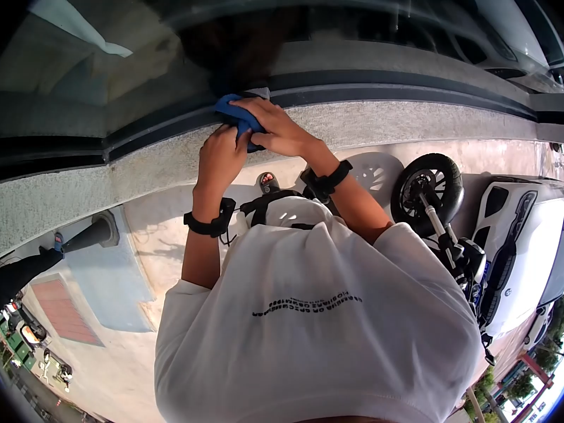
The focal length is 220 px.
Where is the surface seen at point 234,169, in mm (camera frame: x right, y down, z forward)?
(-80, -70, 353)

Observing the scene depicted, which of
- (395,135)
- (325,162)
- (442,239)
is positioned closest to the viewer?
(325,162)

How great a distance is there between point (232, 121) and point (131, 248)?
5.140ft

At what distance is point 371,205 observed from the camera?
366 mm

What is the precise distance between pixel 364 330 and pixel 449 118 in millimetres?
641

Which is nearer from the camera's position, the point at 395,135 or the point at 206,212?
the point at 206,212

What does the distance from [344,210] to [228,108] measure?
287 millimetres

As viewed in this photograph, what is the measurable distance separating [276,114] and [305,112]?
0.402 feet

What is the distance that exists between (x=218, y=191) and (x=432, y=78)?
613 millimetres

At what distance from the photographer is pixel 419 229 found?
102.3 cm

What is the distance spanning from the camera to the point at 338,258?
0.306 metres

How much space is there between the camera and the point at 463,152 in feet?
4.421

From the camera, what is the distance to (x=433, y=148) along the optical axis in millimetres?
1300

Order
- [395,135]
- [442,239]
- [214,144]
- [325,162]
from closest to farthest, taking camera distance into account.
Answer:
[214,144]
[325,162]
[395,135]
[442,239]

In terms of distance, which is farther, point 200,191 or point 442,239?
point 442,239

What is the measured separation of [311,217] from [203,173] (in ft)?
0.749

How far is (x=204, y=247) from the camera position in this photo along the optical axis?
1.237ft

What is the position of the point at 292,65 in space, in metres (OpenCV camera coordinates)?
(0.022, -0.333, 0.413)

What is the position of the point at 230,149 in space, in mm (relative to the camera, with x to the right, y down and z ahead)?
(-84, -102, 339)

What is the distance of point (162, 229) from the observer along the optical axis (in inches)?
56.62

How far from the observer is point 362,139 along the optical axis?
1.548ft

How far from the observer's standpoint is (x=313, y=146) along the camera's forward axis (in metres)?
0.367
